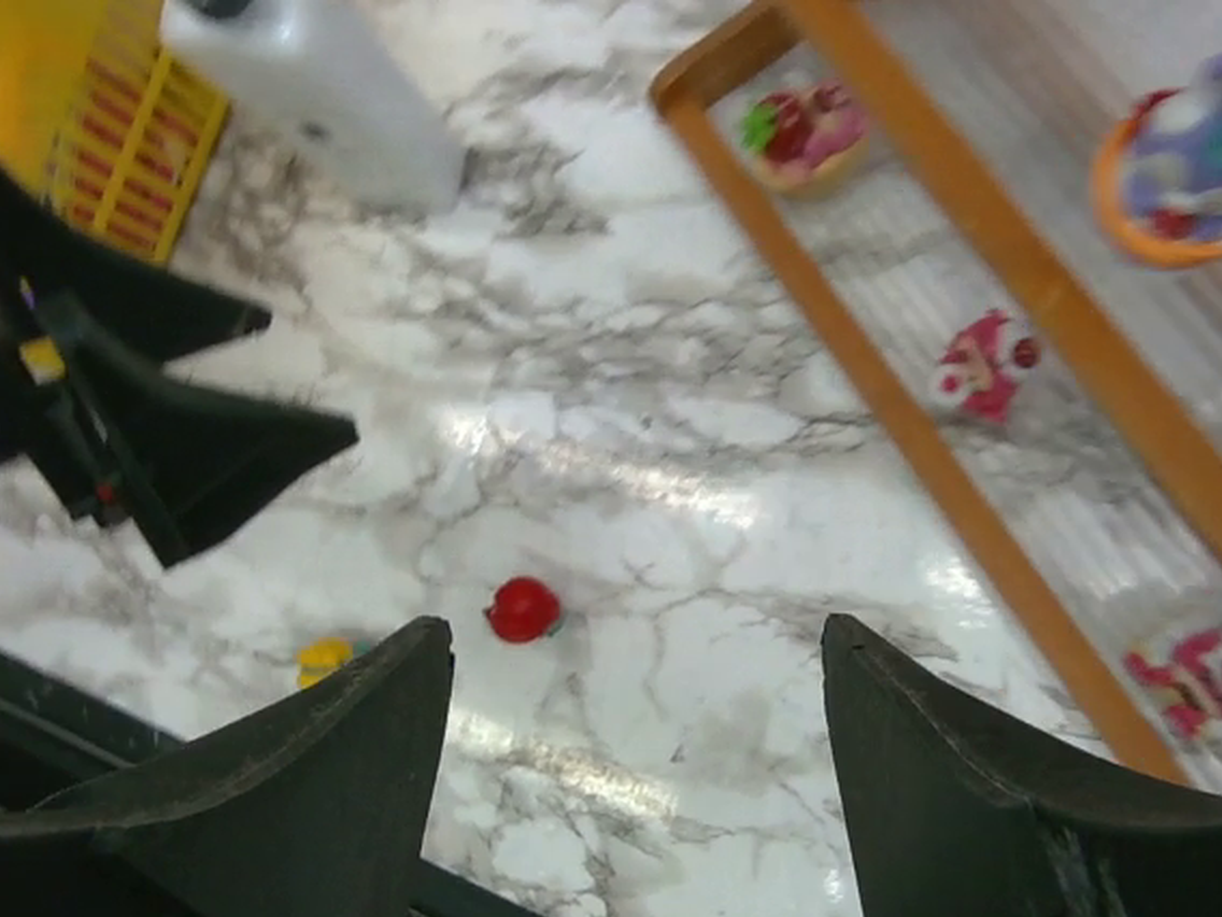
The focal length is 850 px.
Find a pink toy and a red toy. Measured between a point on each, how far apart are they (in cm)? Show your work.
Pink toy: pixel (995, 354), depth ≈ 37.0 cm
Red toy: pixel (526, 612), depth ≈ 43.3 cm
Offset across the image ≈ 24.7 cm
Depth offset = 43.3 - 37.0 = 6.3 cm
Total distance = √(offset across the image² + depth offset²) = √(24.7² + 6.3²) = 25.5 cm
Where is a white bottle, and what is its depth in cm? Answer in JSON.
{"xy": [302, 63], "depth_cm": 38.5}
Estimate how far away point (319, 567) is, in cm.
51.8
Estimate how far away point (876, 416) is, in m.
0.43
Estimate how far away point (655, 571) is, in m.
0.47
